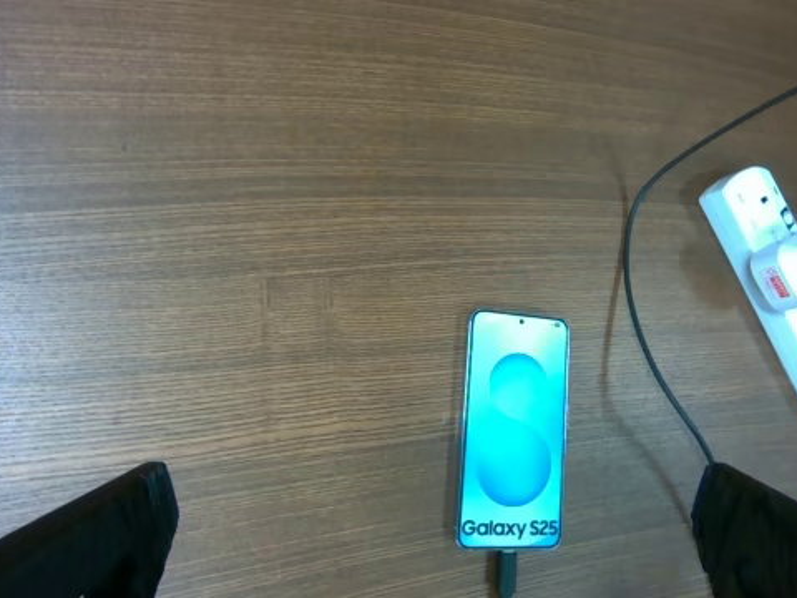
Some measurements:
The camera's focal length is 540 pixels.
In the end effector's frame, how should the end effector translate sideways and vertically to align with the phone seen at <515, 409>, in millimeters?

It's 47 mm right and 141 mm down in the gripper's frame.

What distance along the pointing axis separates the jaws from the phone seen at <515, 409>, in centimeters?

The phone seen at <515, 409>: 20.7 cm.

